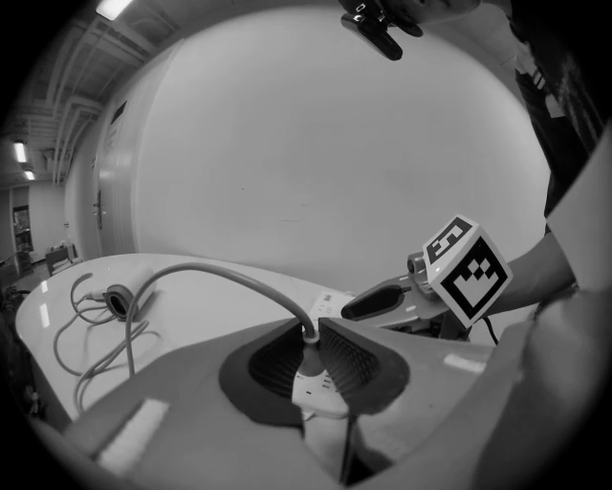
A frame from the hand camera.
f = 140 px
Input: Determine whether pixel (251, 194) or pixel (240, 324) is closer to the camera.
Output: pixel (240, 324)
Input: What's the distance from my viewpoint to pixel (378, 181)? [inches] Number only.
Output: 15.0
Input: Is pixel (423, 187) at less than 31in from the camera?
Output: yep
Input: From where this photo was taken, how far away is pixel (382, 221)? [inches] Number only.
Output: 16.0
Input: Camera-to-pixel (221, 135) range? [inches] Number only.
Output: 14.6
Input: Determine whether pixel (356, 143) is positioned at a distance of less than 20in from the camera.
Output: yep
